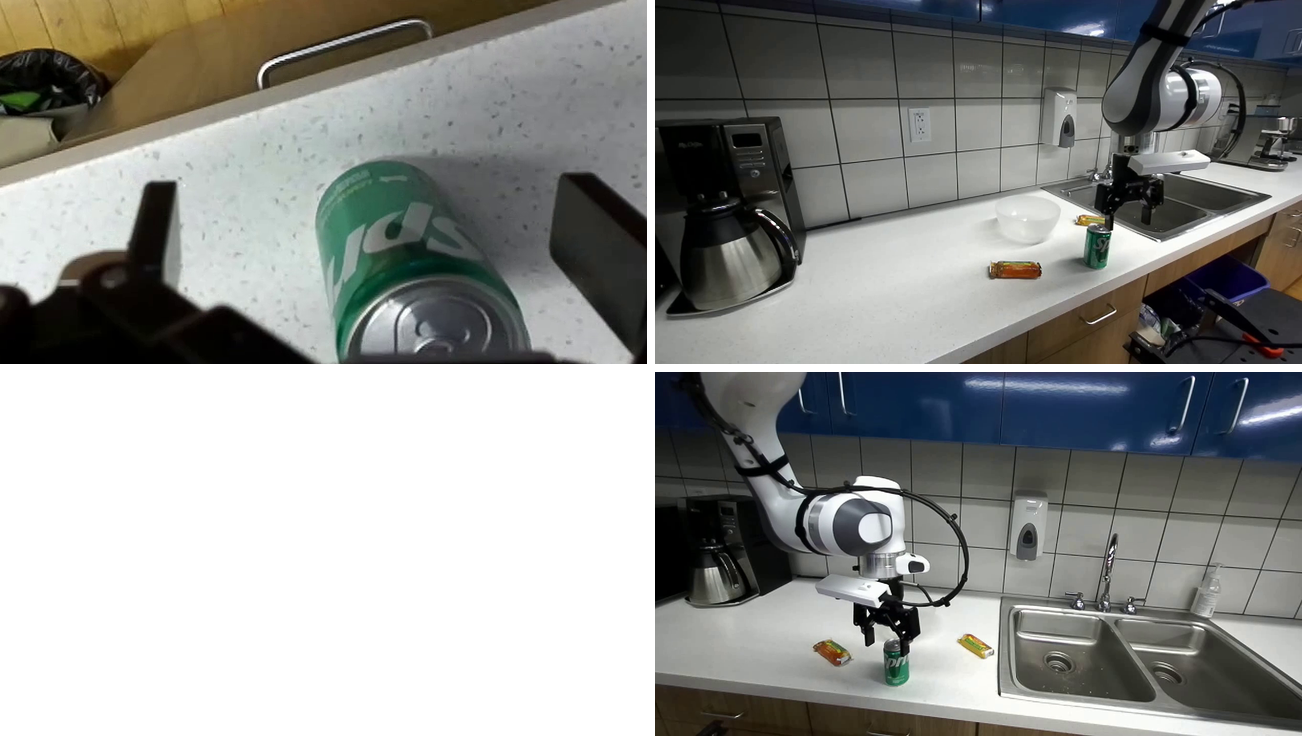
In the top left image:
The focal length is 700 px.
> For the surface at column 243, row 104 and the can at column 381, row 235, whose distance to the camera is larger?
The surface at column 243, row 104, it's more distant.
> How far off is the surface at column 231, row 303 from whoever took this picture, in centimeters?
Its depth is about 32 centimeters.
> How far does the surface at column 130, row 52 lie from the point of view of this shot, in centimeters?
Roughly 114 centimeters from the viewpoint.
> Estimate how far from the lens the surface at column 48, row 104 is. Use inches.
Approximately 28 inches.
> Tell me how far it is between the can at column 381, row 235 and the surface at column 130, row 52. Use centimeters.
99 centimeters or so.
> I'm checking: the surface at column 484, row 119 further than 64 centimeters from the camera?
No.
